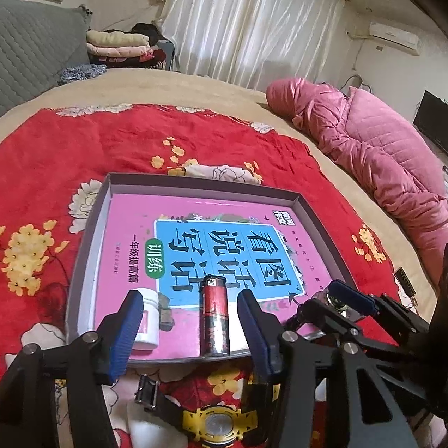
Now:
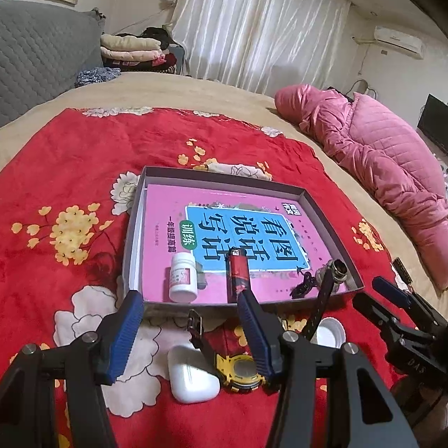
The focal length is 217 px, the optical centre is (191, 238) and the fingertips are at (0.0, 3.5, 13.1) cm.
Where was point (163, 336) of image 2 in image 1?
[122, 385]
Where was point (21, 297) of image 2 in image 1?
out of view
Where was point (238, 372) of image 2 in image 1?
[210, 429]
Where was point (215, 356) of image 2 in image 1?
[181, 413]
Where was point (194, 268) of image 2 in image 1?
[156, 308]
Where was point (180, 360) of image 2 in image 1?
[140, 416]
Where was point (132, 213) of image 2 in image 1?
[87, 232]
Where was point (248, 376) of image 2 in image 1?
[221, 434]
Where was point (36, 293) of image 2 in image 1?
out of view
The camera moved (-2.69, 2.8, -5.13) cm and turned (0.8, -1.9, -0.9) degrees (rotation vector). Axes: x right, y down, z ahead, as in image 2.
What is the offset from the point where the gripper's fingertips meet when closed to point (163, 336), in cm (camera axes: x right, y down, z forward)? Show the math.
In image 1: (122, 385)
Lens distortion: too large to triangulate
Depth ~ 19.0 cm
Right of the camera ~ -2.7 cm
Down from the camera ~ 9.3 cm
Offset = (right, down, depth) - fingertips = (-2.7, 9.3, 19.0) - (0.0, 3.5, 13.1) = (-2.7, 5.8, 5.9) cm
Between the fingers? no
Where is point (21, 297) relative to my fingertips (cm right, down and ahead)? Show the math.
In image 1: out of view, so can't triangulate
Depth ~ 16.3 cm
Right of the camera ~ -17.2 cm
Down from the camera ~ 6.0 cm
Offset = (right, down, depth) - fingertips = (-17.2, 6.0, 16.3) - (0.0, 3.5, 13.1) = (-17.2, 2.5, 3.2) cm
Between the fingers? no
